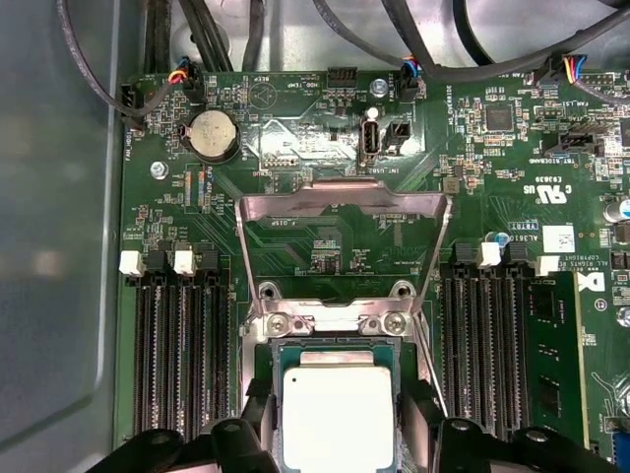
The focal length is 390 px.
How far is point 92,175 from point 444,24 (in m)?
0.172

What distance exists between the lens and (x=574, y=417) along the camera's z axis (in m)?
0.127

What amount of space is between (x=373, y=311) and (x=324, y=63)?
118mm

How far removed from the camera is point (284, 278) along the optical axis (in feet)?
0.530

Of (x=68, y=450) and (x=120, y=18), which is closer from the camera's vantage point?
(x=68, y=450)

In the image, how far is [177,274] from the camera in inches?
6.02

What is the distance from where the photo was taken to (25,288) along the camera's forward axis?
11.4 cm

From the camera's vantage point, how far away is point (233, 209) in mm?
168

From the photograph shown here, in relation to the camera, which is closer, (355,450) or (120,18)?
(355,450)

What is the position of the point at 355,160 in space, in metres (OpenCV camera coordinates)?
(0.017, -0.035, 0.166)

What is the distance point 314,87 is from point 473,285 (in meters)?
0.107

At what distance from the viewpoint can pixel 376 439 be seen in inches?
5.79

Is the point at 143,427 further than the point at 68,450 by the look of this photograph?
Yes

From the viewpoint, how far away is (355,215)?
0.538 feet

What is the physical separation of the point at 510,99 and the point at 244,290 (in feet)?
0.463

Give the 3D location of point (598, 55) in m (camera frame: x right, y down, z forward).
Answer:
(0.135, -0.089, 0.183)

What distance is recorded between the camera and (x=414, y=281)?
0.162 metres

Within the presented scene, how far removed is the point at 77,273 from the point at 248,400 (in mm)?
77

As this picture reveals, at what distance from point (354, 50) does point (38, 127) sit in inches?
5.35

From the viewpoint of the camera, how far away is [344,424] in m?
0.147

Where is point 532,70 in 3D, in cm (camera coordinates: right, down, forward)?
(9.5, -7.5, 16.8)
